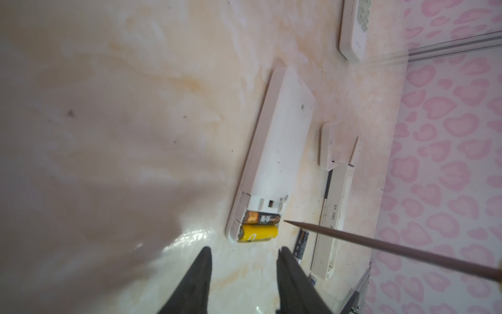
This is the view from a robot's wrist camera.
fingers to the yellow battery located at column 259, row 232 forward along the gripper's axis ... 3.5 cm.
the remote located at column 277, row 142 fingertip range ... 7.4 cm.
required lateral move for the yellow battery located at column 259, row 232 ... Right.
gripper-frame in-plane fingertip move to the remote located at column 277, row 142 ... Right by 2.5 cm and up by 3.9 cm.
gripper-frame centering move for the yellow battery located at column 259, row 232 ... Right by 1.3 cm and down by 2.2 cm.
